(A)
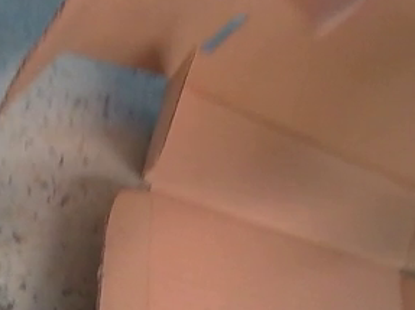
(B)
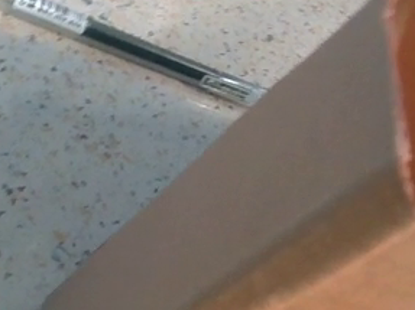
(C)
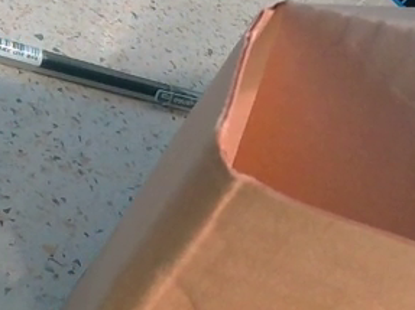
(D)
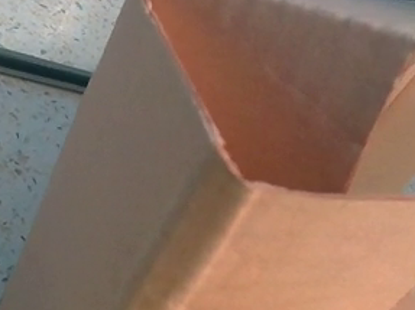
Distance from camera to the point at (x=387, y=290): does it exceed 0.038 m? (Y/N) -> Y.
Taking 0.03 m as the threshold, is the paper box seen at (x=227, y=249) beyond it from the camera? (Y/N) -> Y.
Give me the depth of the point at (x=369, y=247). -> 0.076 m.
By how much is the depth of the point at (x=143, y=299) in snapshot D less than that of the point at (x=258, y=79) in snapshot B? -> 0.207 m.
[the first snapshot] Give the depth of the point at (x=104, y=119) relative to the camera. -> 0.203 m.
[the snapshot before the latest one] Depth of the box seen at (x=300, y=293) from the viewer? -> 0.074 m.
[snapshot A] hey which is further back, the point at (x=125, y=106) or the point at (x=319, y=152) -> The point at (x=319, y=152).
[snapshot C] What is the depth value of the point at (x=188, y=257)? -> 0.068 m.
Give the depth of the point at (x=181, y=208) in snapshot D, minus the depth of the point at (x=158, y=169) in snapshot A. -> -0.142 m.
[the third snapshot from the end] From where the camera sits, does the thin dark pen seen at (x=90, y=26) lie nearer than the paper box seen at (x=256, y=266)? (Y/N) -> N.
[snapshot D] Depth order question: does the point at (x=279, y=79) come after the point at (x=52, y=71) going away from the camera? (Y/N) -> N.
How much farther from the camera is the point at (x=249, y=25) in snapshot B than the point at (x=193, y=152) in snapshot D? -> 0.232 m.
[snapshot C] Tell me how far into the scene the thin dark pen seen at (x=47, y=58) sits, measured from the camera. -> 0.213 m.
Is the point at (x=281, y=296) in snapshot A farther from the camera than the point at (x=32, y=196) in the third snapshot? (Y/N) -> Y.
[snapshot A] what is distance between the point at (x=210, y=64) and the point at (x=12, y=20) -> 0.071 m.
